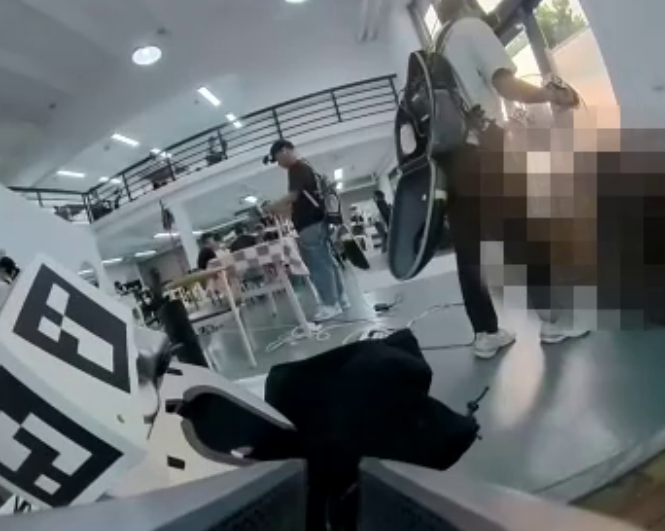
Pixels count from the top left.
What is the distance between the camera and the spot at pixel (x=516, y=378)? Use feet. 3.3ft
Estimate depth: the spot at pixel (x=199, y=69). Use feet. 17.0ft
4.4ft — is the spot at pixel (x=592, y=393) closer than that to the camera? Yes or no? yes
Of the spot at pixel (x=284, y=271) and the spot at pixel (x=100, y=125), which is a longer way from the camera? the spot at pixel (x=100, y=125)
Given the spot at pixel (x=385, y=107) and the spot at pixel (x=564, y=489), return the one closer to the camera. the spot at pixel (x=564, y=489)
